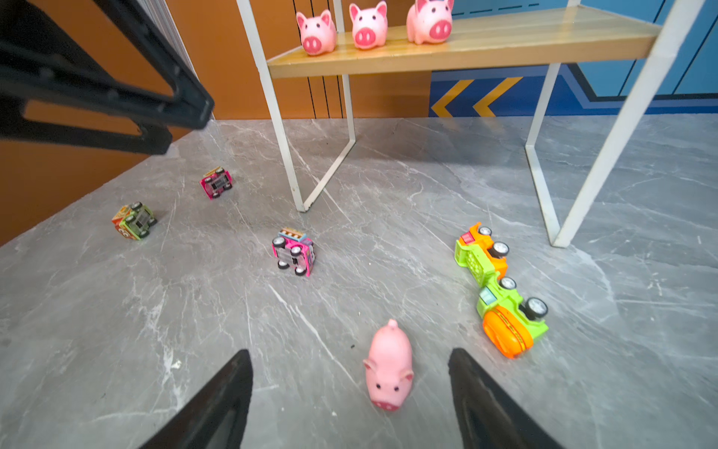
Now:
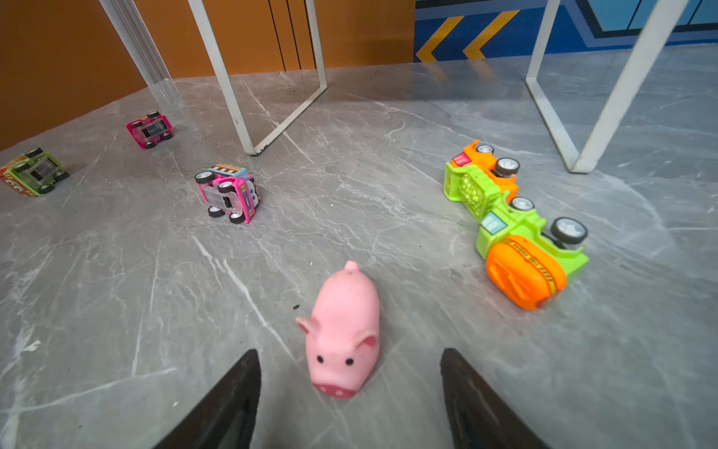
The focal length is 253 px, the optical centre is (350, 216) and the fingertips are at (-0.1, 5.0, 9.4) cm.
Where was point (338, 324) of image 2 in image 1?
[388, 364]
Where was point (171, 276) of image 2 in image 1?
[259, 317]
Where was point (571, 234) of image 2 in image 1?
[537, 311]
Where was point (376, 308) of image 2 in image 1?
[410, 353]
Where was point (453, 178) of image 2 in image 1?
[461, 252]
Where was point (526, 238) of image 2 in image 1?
[509, 309]
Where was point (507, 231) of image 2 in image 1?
[497, 303]
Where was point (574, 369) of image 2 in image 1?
[536, 400]
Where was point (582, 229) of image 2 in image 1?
[545, 307]
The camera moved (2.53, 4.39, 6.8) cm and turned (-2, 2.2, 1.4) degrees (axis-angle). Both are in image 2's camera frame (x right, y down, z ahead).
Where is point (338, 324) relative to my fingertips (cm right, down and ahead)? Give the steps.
Match in image 1: (388, 364)
Lens distortion: small
Without the rotation = (388, 364) rotated by (2, -2.2, -1.4) degrees = (381, 351)
Shift in x = 381 - 338 = 43 px
Pixels from centre = 381 - 350 = 31 px
Depth = (focal length * move right - pixels from centre * move ahead) / shift = (253 * 2.53 - 31 * 6.8) / 43 = (640.09 - 210.8) / 43 = 429.29 / 43 = 10.0 cm
Right of the camera ≈ -0.5 cm
Down from the camera ≈ 4.0 cm
From the fingertips = (right, down, depth) - fingertips = (-0.5, 4.0, 10.0) - (-0.1, 5.0, 9.4) = (-0.4, -1.0, 0.6) cm
Between the fingers? maybe
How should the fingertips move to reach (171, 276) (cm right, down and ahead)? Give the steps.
Match in image 1: (259, 317)
Lens distortion: small
Without the rotation = (259, 317) rotated by (2, -2.2, -1.4) degrees = (252, 311)
Shift in x = 252 - 171 = 81 px
Pixels from centre = 252 - 350 = -98 px
Depth = (focal length * move right - pixels from centre * move ahead) / shift = (253 * 2.53 - (-98) * 6.8) / 81 = (640.09 - (-666.4)) / 81 = 1306.49 / 81 = 16.1 cm
Right of the camera ≈ -11.4 cm
Down from the camera ≈ 3.6 cm
From the fingertips = (right, down, depth) - fingertips = (-11.4, 3.6, 16.1) - (-0.1, 5.0, 9.4) = (-11.3, -1.4, 6.7) cm
Between the fingers? no
